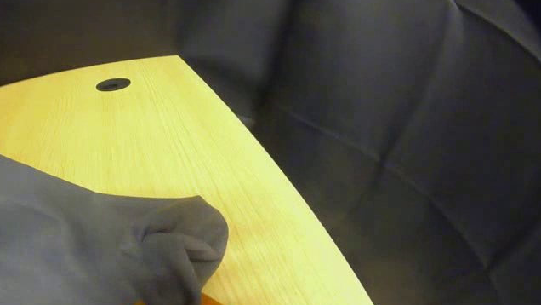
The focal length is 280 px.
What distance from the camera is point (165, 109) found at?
289 millimetres

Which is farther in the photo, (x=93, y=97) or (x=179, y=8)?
(x=179, y=8)

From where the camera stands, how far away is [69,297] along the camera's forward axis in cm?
9.9

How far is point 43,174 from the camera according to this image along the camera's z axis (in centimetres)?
16.3

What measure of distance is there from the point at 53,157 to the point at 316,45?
0.421 m

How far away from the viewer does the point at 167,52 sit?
479mm

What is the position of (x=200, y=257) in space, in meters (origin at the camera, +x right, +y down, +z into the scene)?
(-0.037, 0.068, 0.143)

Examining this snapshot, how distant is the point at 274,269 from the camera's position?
155 millimetres

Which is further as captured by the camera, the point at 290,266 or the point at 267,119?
the point at 267,119

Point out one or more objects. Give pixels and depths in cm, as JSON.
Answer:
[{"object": "desk", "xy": [170, 140], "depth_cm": 24.0}]

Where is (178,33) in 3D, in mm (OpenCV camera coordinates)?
(-153, -261, 461)

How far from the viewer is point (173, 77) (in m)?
0.378

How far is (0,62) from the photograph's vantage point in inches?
11.23

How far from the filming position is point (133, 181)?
18.7cm

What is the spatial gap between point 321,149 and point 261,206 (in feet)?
0.993

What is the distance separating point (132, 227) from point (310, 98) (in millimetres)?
389

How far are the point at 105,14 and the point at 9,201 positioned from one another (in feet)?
1.301

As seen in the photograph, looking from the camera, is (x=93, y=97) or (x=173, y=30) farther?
(x=173, y=30)
